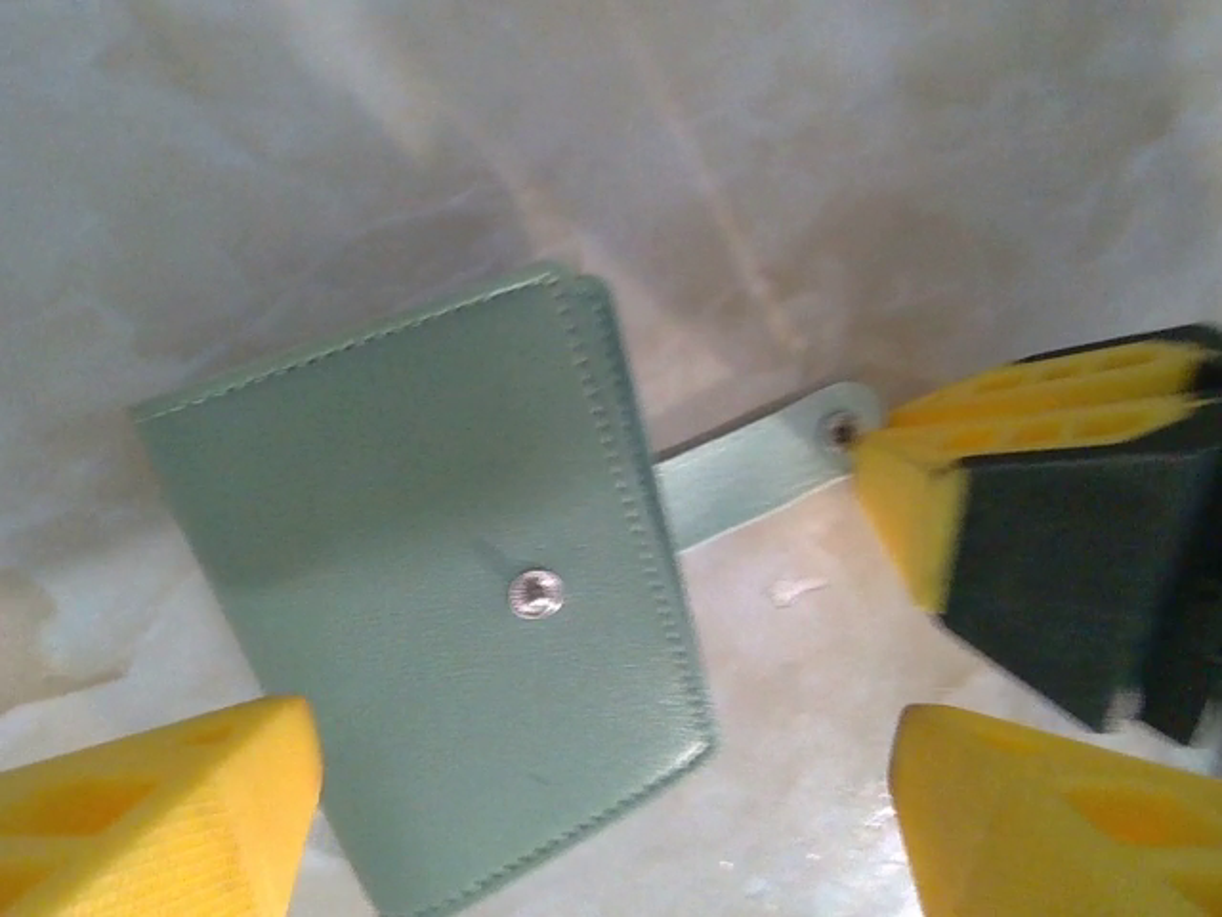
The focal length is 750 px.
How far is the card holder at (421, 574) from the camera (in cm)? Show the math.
Actual span ≈ 7.3 cm
Edges: (256, 673), (668, 530)
Span in pixels = √((668 - 256)² + (673 - 530)²) = 436 px
Distance from the camera = focal length · actual span / span in pixels = 750 · 7.3 / 436 = 12.6 cm
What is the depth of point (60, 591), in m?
0.120
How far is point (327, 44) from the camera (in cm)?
12.2
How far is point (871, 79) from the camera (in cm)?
16.4
